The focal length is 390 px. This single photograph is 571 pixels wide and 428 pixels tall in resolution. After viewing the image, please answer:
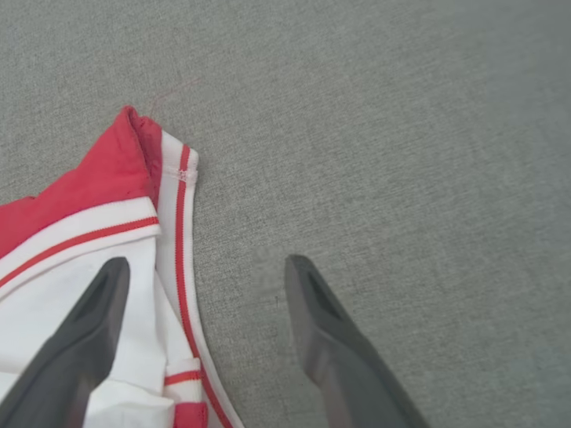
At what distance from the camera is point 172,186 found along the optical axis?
0.171 metres

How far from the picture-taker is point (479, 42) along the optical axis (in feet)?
0.610

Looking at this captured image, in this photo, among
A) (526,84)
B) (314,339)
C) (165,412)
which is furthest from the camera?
(526,84)

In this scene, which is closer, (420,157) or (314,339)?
(314,339)

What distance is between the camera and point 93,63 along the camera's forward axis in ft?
0.691

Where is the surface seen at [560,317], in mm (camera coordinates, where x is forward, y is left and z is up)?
(154, -95, -37)

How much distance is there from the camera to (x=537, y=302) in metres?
0.155

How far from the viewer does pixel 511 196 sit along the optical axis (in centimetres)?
16.5

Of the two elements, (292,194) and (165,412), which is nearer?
(165,412)

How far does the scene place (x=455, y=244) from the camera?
0.162 meters

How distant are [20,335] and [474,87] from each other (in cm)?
21.9

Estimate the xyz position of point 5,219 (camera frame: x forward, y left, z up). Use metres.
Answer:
(0.176, 0.145, -0.002)

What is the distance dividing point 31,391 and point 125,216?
0.102 meters

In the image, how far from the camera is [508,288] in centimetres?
15.7

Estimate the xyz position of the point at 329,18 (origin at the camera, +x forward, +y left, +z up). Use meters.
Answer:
(0.198, -0.020, 0.094)

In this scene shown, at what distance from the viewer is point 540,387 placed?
0.486 feet

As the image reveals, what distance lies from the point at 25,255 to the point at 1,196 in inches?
2.51

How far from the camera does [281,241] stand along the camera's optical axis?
0.167 m

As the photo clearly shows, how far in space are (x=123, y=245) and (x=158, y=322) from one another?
0.035 meters

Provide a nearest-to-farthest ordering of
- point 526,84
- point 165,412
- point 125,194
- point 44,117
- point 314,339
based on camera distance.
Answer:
1. point 314,339
2. point 165,412
3. point 125,194
4. point 526,84
5. point 44,117

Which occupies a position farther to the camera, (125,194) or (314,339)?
(125,194)

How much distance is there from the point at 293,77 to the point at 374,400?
0.154 meters

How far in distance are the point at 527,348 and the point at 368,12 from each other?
0.156 m
